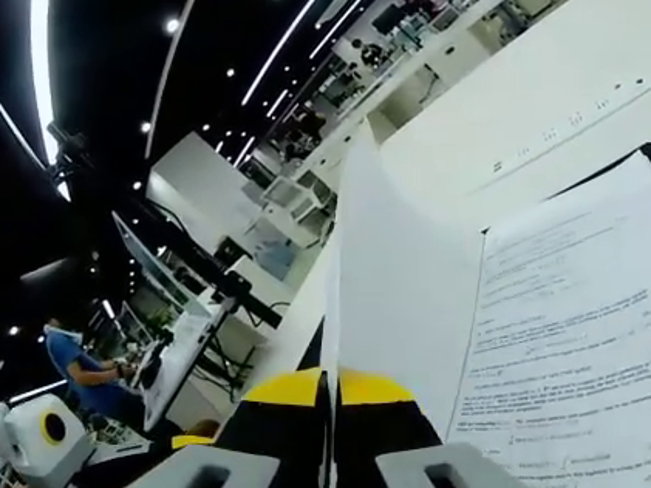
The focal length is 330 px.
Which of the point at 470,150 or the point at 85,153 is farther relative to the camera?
the point at 85,153

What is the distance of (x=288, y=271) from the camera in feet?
13.028

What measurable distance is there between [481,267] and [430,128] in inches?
22.51

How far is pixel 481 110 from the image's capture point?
21.56 inches

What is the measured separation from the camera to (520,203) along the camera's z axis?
29.6cm

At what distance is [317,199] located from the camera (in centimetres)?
323.0

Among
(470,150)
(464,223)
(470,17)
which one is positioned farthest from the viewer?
(470,17)

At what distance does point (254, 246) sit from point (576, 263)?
4352mm

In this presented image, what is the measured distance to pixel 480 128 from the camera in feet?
1.646

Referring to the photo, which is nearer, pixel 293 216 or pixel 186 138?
pixel 293 216

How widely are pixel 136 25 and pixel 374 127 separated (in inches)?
99.48

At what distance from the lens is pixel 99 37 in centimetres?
197.5

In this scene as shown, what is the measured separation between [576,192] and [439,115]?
61.1 cm

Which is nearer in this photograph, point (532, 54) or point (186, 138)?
point (532, 54)

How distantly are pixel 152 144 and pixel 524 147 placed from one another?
4862mm

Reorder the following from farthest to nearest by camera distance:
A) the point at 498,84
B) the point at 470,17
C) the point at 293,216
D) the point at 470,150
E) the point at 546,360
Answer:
the point at 293,216
the point at 470,17
the point at 498,84
the point at 470,150
the point at 546,360

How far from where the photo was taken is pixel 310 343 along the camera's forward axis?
0.482m

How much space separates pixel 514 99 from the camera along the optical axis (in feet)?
1.481

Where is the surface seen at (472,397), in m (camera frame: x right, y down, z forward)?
(0.101, 0.107, 0.191)

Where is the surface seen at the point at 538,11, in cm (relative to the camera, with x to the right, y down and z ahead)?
(289.0, -306.8, 282.5)

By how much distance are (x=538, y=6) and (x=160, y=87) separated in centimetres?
497.0

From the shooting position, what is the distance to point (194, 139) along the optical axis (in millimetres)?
4747

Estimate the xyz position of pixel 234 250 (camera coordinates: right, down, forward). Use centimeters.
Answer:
(-130.2, 10.5, 455.2)
